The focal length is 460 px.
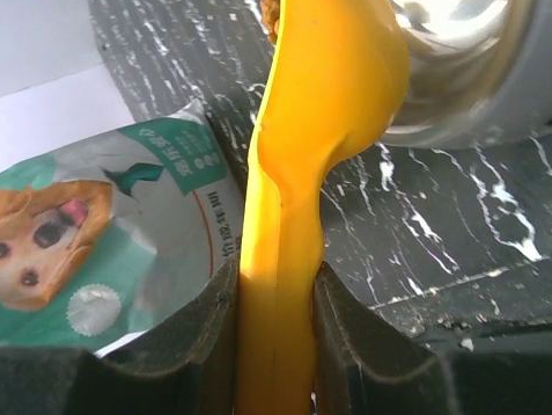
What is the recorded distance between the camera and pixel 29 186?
14.31 inches

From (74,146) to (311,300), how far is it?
350mm

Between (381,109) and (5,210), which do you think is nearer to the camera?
(381,109)

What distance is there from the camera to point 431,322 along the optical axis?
31.3cm

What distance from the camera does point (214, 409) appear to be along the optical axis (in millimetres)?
80

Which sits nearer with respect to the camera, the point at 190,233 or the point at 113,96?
the point at 190,233

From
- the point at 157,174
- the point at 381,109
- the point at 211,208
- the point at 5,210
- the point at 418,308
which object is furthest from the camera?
the point at 211,208

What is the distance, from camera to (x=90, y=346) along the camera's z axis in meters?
0.376

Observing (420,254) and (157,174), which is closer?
(420,254)

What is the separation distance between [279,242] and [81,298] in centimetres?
28.8

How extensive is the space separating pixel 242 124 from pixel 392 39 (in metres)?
0.326

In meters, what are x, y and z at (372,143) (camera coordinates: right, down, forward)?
(0.030, -0.020, 0.141)

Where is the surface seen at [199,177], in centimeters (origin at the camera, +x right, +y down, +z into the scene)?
(-7.6, -2.9, 45.7)

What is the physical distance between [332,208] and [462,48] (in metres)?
0.203

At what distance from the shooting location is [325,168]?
133mm

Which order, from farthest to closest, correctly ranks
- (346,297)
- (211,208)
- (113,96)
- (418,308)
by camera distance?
(113,96) → (211,208) → (418,308) → (346,297)

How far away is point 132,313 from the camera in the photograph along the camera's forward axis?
39.2cm

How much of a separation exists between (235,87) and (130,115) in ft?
2.196

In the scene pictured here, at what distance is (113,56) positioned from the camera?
874 mm

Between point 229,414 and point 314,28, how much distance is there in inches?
4.01

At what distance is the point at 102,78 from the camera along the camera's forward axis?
1.038m

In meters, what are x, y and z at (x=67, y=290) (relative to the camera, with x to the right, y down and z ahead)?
(-0.159, 0.063, 0.347)

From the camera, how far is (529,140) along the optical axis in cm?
18.4
